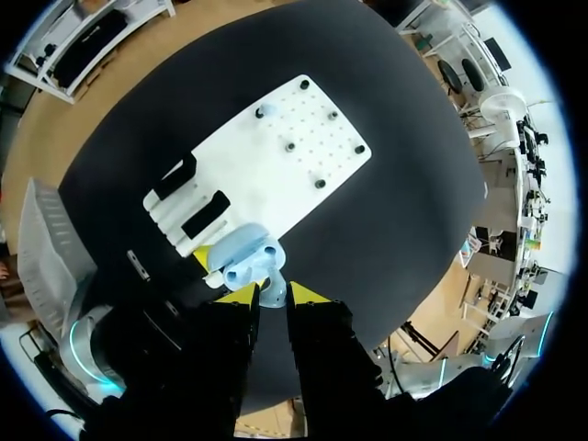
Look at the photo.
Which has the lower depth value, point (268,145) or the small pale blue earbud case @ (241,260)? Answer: small pale blue earbud case @ (241,260)
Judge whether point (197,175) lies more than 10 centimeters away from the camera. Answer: Yes.
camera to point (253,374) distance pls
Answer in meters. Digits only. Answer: 0.262
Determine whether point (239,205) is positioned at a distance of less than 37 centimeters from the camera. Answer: Yes.
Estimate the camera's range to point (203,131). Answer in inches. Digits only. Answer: 9.0
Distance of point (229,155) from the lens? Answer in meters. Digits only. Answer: 0.230
